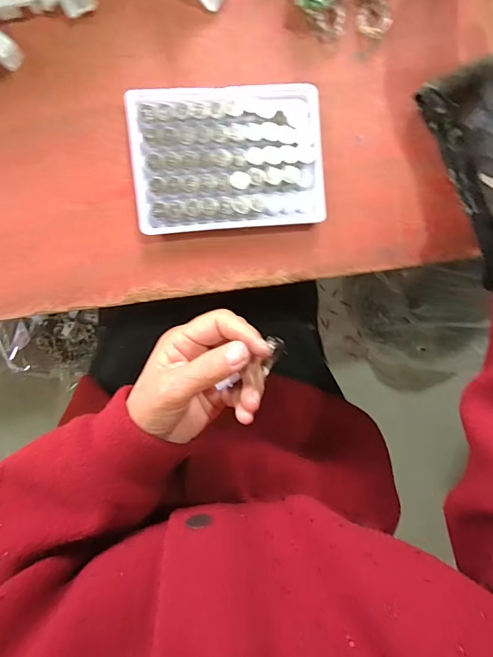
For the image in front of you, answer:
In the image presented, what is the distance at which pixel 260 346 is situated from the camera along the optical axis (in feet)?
0.800

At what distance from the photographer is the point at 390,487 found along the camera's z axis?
457 millimetres

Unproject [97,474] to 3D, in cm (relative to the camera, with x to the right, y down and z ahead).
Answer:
(-9.9, 9.7, 25.9)

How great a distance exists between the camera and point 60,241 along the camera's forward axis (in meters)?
0.264

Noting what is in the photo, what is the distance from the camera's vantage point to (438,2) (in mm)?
286

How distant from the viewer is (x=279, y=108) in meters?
0.264

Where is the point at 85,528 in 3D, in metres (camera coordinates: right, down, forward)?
(-0.108, 0.134, 0.262)

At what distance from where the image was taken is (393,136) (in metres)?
0.292

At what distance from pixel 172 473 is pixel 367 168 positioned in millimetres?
313

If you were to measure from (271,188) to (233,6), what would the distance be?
0.415 ft

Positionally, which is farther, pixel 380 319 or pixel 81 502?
pixel 380 319

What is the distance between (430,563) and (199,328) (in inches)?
7.88

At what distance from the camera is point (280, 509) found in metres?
0.322

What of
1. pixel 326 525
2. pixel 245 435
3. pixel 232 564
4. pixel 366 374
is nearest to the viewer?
pixel 232 564

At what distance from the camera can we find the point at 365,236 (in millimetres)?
298

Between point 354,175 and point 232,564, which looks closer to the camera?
point 232,564

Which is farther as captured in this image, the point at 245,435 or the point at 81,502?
the point at 245,435

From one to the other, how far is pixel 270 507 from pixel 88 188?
0.925 ft

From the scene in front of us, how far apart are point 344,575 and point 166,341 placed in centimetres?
18.0

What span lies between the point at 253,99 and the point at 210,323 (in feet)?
0.516

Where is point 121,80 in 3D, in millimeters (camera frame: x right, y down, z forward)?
(-86, -171, 258)

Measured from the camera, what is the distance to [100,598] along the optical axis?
0.743 feet

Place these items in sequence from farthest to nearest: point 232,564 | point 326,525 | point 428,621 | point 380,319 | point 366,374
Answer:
point 366,374 → point 380,319 → point 326,525 → point 232,564 → point 428,621
